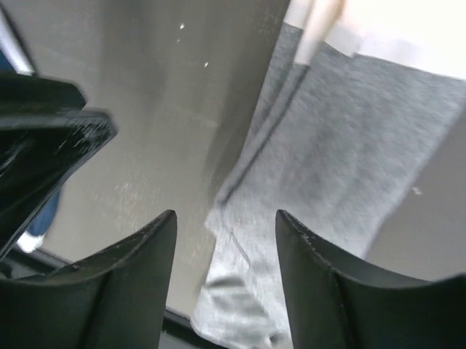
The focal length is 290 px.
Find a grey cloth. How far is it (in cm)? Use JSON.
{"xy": [352, 127], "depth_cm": 14.3}
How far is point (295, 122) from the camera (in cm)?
15.0
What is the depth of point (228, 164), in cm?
17.2
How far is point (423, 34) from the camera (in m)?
0.12
